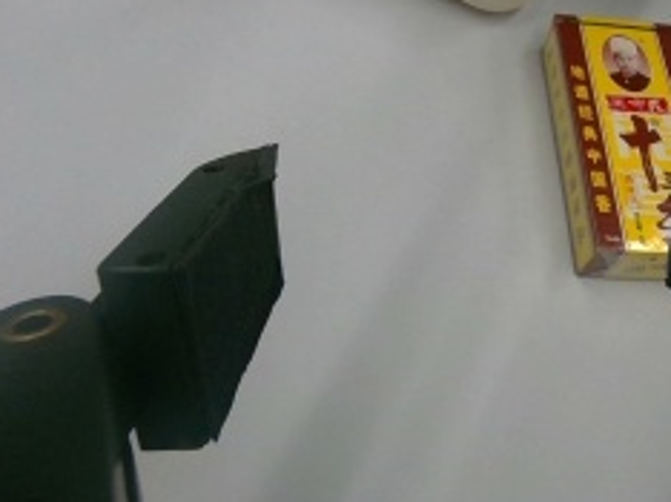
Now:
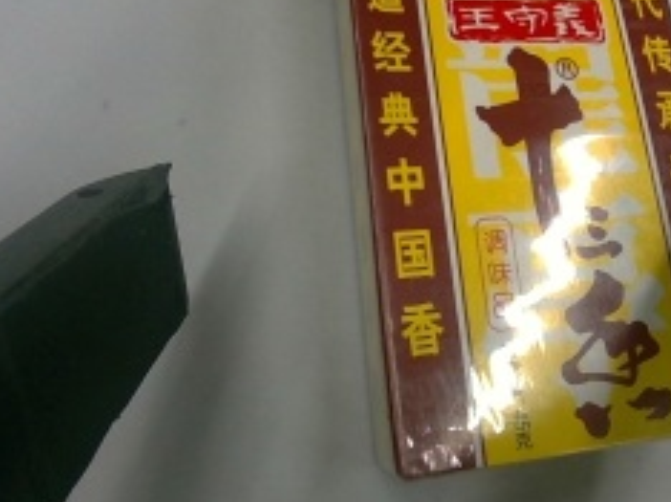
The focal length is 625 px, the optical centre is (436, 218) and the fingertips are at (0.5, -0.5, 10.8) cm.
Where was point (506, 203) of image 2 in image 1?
[632, 166]
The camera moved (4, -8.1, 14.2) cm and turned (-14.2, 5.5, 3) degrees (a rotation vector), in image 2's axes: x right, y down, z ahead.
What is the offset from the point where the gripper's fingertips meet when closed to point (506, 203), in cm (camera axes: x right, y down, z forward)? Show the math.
Same point in image 1: (632, 166)
Lens distortion: small
Without the rotation = (632, 166) rotated by (14.2, -5.5, -3) degrees = (569, -2)
Parallax in y = -2 - 203 = -205 px
Pixels from centre = -2 - 218 = -220 px
Depth = (focal length * move down - pixels from centre * move ahead) / parallax = (625 * (-8.1) - (-220) * 14.2) / (-205) = (-5062.5 - (-3124)) / (-205) = -1938.5 / (-205) = 9.5 cm
Right of the camera = (x - centre x) * depth / focal length = (506 - 436) * 9.5 / 625 = 1.1 cm
Down from the camera = (y - centre y) * depth / focal length = (203 - 218) * 9.5 / 625 = -0.2 cm
Offset = (right, down, depth) - fingertips = (1.1, -0.2, 9.5) - (0.5, -0.5, 10.8) = (0.6, 0.3, -1.3) cm
Would closing now pinch that exact spot? yes
